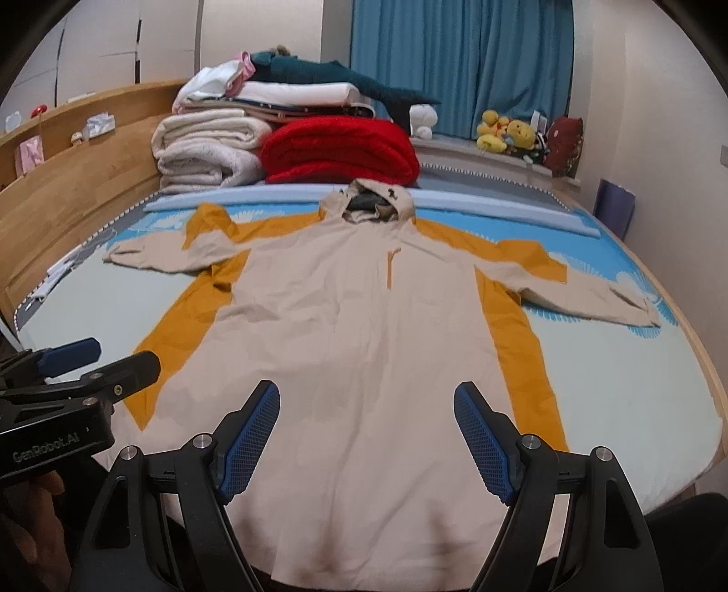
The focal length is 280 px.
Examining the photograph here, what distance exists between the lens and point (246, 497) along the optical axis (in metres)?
0.208

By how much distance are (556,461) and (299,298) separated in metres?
0.417

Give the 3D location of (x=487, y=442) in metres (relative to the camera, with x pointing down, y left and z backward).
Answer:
(0.044, -0.041, -0.080)

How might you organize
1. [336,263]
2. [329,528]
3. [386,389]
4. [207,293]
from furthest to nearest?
[336,263] > [207,293] > [386,389] > [329,528]

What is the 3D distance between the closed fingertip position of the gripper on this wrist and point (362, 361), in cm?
20.8

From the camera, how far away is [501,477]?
64 millimetres

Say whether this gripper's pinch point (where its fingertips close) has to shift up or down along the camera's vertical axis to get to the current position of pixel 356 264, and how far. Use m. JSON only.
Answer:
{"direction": "up", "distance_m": 0.120}

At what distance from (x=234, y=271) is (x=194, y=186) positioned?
77.0cm

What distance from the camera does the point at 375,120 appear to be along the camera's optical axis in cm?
84.8

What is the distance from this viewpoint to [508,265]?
0.532 metres

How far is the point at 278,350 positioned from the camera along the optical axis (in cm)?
33.8

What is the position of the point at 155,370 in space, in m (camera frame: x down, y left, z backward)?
(0.036, 0.121, -0.128)

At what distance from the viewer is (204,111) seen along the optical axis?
78.7 cm

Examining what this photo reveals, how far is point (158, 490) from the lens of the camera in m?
0.055

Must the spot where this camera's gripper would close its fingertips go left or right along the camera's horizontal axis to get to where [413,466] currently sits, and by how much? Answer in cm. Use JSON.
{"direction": "right", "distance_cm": 4.7}

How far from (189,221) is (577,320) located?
3.051ft

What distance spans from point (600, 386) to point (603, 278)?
40.6cm

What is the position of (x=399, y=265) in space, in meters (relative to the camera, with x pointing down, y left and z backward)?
(-0.083, -0.068, -0.537)

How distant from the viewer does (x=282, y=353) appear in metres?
0.334

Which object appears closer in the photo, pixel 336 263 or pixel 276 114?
pixel 336 263

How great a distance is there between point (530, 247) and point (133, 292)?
35.34 inches

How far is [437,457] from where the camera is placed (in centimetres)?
25.1

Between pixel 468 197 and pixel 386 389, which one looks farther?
pixel 468 197

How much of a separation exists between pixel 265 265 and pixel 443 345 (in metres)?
0.352

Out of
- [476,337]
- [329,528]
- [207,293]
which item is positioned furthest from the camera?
[207,293]

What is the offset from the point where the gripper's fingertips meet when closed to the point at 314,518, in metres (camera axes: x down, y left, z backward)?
(0.152, 0.046, -0.070)

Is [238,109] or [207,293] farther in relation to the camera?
[238,109]
